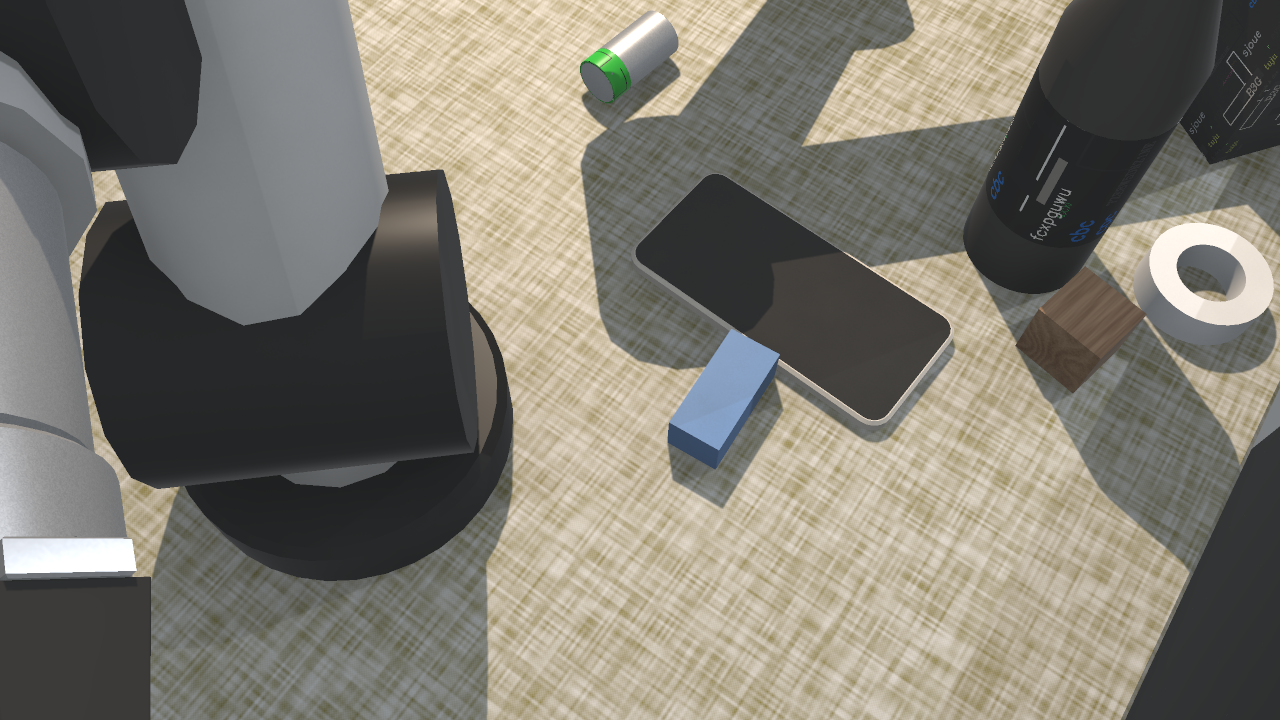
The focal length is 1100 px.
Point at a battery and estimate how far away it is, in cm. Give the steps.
Pixel: (629, 56)
Edge pixels: (588, 89), (670, 23)
Size in pixels = sqrt((670 - 588)^2 + (89 - 23)^2) = 105 px
Physical size: about 5.6 cm
Depth = focal length * physical size / size in pixels = 1100 * 5.6 / 105 = 58.7 cm
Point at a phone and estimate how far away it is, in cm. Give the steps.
Pixel: (794, 298)
Edge pixels: (669, 210), (918, 382)
Size in pixels = sqrt((918 - 669)^2 + (382 - 210)^2) = 303 px
Physical size: about 14.7 cm
Depth = focal length * physical size / size in pixels = 1100 * 14.7 / 303 = 53.4 cm
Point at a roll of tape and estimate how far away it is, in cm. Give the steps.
Pixel: (1214, 259)
Edge pixels: (1151, 246), (1252, 321)
Size in pixels = sqrt((1252 - 1151)^2 + (321 - 246)^2) = 126 px
Physical size: about 5.6 cm
Depth = focal length * physical size / size in pixels = 1100 * 5.6 / 126 = 48.9 cm
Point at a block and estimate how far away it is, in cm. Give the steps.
Pixel: (1079, 329)
Edge pixels: (1045, 369), (1112, 287)
Size in pixels = sqrt((1112 - 1045)^2 + (369 - 287)^2) = 106 px
Physical size: about 4.7 cm
Depth = focal length * physical size / size in pixels = 1100 * 4.7 / 106 = 48.8 cm
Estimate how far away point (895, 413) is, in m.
0.50
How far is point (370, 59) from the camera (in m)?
0.60
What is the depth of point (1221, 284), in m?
0.54
